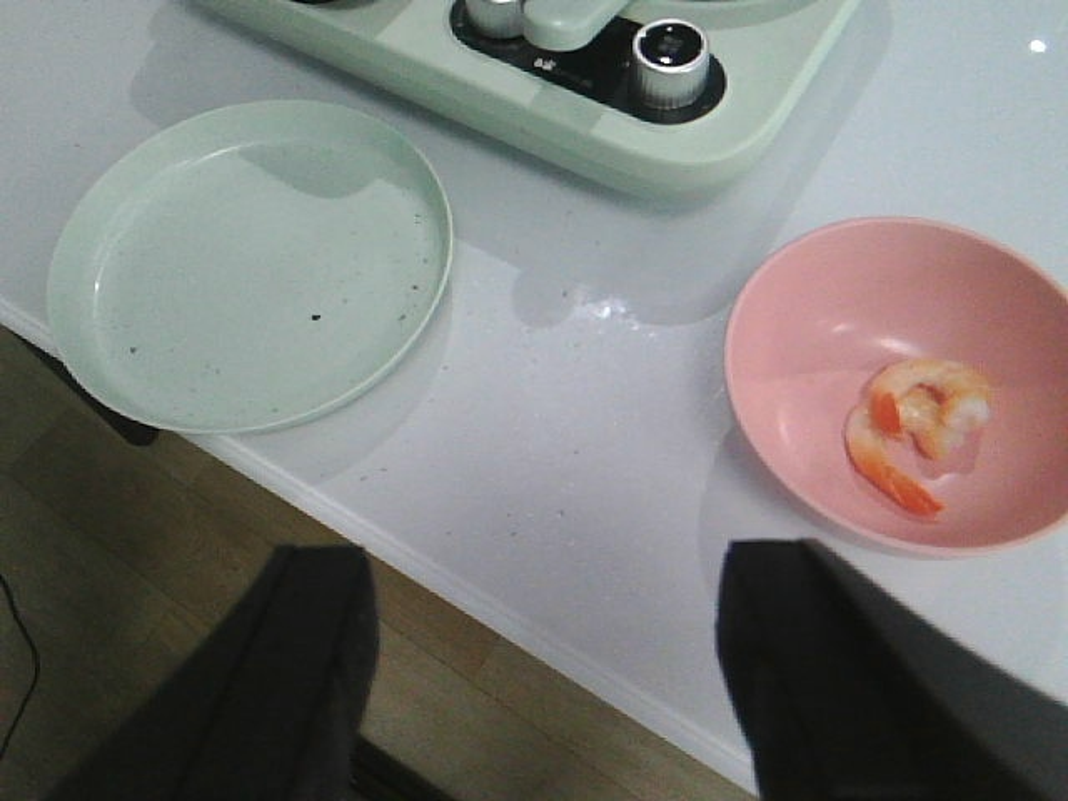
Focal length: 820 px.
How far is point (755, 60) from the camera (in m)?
0.366
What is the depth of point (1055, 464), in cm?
29.8
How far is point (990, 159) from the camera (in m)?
0.411
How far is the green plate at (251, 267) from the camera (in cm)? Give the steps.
Physical size ≈ 18.2 cm
Edge pixels: (50, 267), (448, 267)
Size in the image = 448 − 50 = 398 px
Depth = focal length × physical size / size in the image = 820 × 18.2 / 398 = 37.5 cm
